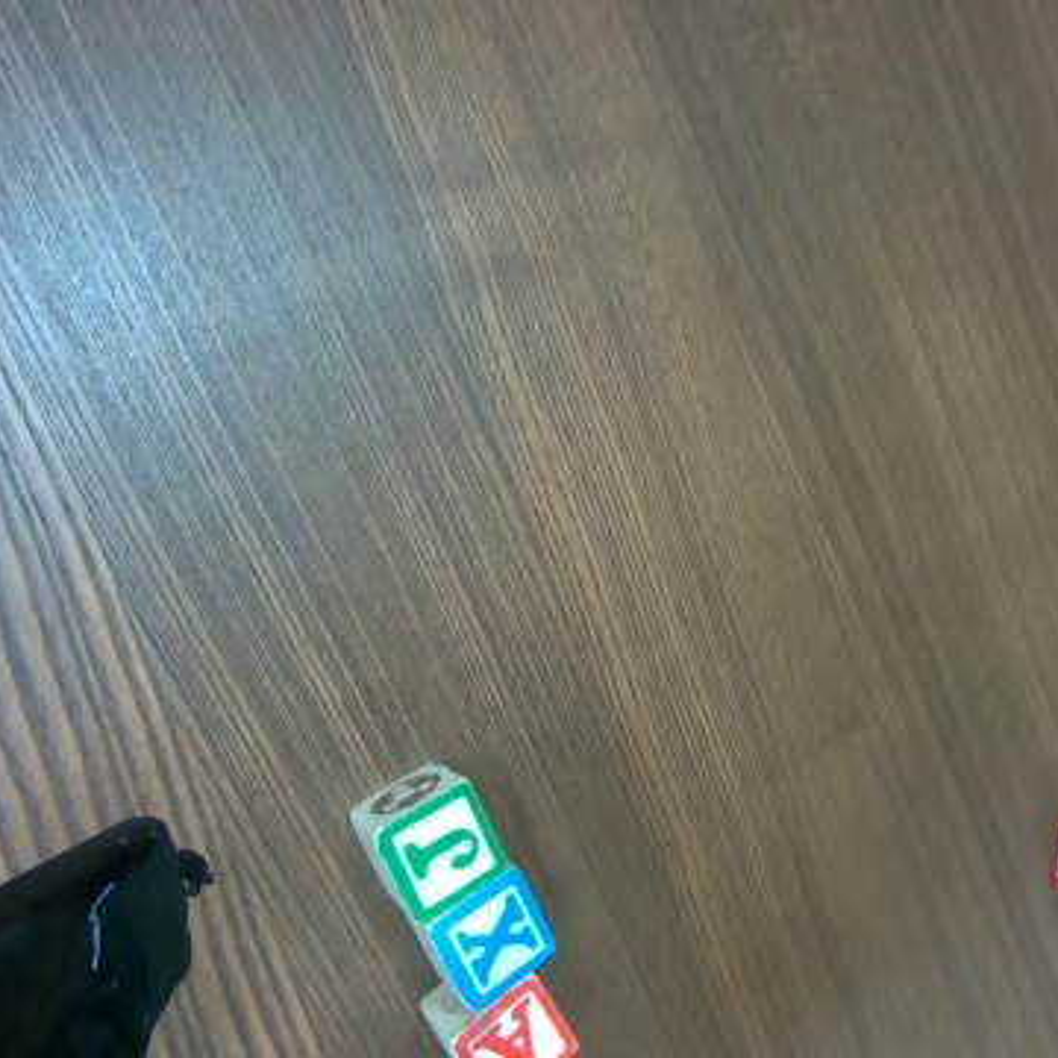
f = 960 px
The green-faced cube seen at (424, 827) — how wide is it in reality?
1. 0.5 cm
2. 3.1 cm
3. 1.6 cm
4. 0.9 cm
2

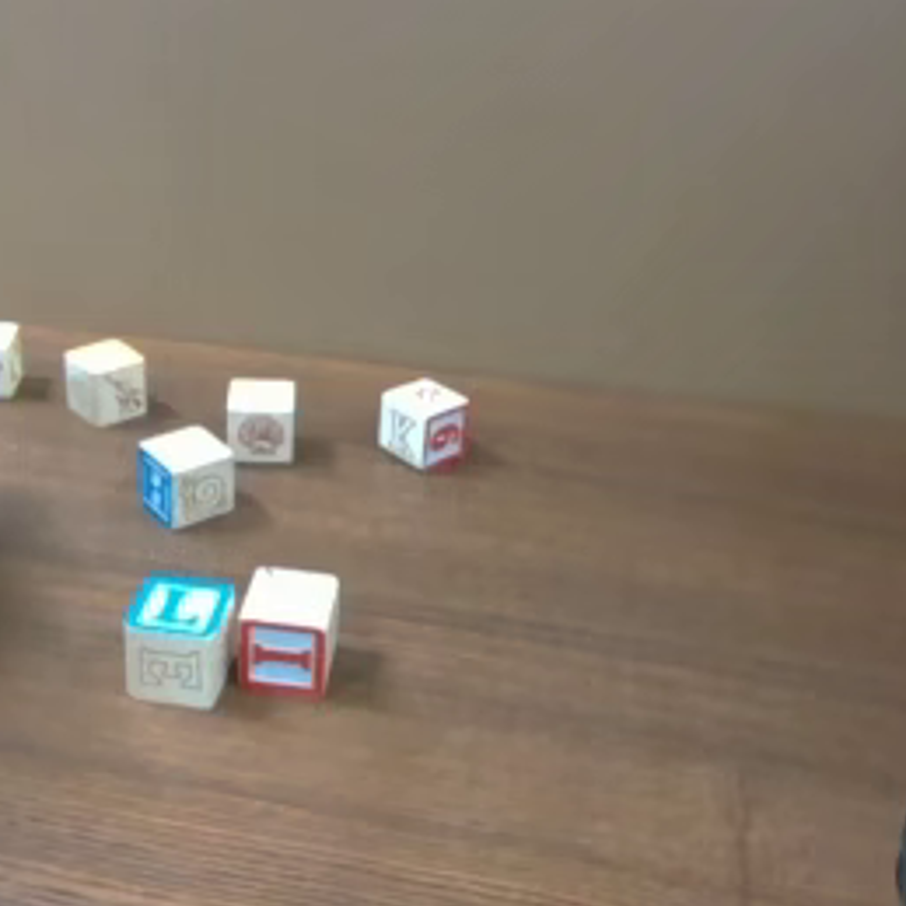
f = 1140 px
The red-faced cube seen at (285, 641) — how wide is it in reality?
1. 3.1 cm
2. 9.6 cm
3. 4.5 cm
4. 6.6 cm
1

